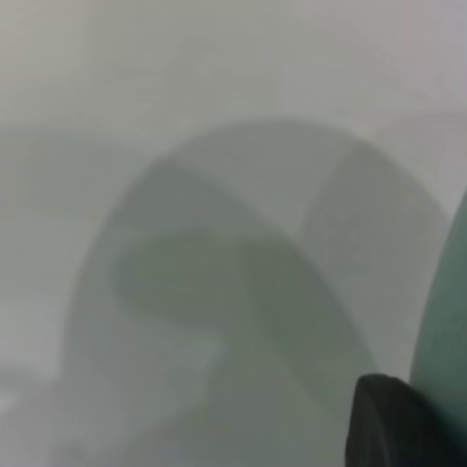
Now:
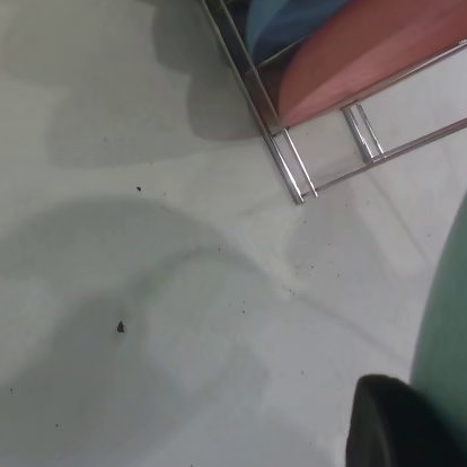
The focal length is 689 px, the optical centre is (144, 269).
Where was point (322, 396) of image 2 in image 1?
out of view
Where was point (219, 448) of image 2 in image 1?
out of view
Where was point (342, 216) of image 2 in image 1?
out of view
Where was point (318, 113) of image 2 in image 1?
out of view
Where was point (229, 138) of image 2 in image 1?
out of view
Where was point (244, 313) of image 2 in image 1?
out of view
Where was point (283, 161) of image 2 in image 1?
out of view
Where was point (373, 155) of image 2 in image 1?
out of view
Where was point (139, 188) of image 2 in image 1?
out of view
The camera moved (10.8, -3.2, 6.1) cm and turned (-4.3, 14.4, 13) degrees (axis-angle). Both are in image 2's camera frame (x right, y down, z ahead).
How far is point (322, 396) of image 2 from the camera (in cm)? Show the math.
Same point in image 1: out of view, so can't triangulate
Estimated depth: about 34.9 cm
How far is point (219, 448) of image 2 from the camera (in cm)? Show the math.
Same point in image 1: out of view, so can't triangulate
Estimated depth: about 29.8 cm
